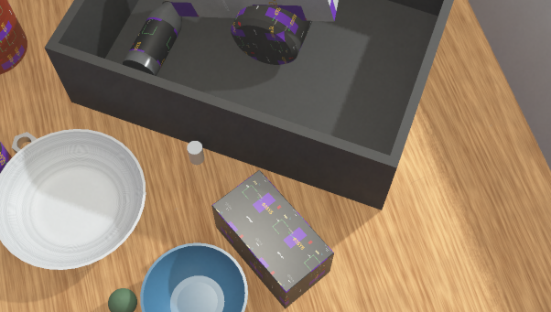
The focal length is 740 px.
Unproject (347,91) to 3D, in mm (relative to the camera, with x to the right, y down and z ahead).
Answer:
(90, -80, 927)

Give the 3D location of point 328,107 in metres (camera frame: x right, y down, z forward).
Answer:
(0.065, -0.060, 0.917)

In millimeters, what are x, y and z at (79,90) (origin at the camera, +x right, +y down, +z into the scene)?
(-229, -77, 881)

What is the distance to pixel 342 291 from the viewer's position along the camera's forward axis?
82.2cm

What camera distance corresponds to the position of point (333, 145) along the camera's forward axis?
30.11 inches

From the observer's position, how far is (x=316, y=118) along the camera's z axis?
2.987 feet

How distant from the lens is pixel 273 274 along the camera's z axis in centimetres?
75.8

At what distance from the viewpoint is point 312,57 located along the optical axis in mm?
948

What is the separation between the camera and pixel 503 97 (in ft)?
3.042

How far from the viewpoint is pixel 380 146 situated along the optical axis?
2.933 feet

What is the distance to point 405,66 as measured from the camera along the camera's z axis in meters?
0.943

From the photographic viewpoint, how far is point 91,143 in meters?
0.874
